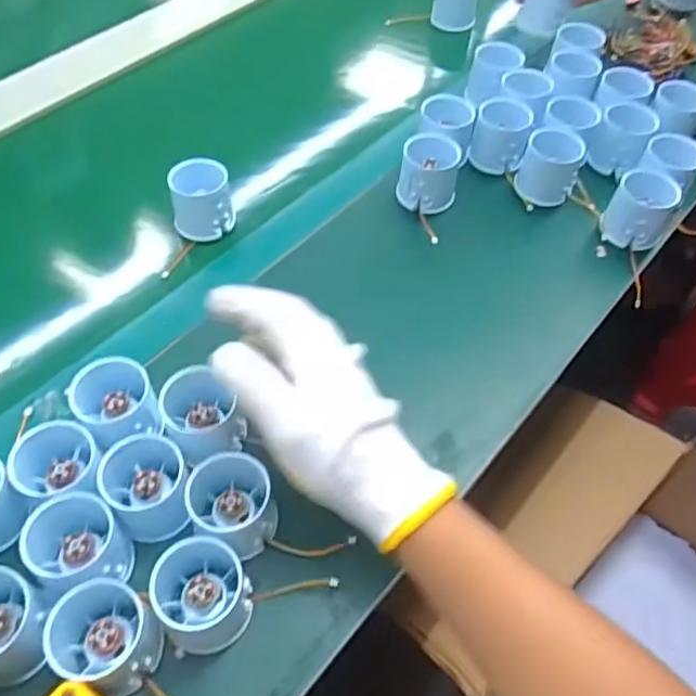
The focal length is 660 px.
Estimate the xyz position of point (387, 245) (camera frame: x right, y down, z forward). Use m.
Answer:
(0.039, -0.101, 0.649)

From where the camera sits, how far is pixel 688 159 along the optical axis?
0.613 meters

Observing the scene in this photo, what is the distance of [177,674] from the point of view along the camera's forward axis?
39.0 cm

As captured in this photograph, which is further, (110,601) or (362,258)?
(362,258)

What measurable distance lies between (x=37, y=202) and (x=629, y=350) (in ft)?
4.149

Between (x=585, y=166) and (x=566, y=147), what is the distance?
0.072 metres

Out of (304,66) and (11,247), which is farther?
(304,66)

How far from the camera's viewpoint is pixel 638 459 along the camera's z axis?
2.627 ft

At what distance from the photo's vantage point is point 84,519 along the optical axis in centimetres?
42.4

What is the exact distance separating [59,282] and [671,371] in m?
1.308

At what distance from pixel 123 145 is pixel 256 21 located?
371 millimetres

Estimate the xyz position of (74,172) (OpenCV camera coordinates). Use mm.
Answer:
(-553, -353, 1338)

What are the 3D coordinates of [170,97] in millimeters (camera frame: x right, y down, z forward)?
(-370, -524, 1385)

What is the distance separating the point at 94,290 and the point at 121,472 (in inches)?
45.90

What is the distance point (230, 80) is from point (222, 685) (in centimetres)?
133.7

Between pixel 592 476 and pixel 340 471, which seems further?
pixel 592 476

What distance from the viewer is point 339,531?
44.0cm

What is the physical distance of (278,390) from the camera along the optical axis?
1.197 feet

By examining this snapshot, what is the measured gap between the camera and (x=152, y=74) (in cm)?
132.7

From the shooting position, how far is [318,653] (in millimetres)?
400

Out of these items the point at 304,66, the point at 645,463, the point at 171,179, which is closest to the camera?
the point at 171,179

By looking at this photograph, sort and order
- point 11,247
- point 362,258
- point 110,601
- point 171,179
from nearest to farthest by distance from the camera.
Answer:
point 110,601 < point 171,179 < point 362,258 < point 11,247

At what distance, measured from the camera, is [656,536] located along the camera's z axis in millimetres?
938
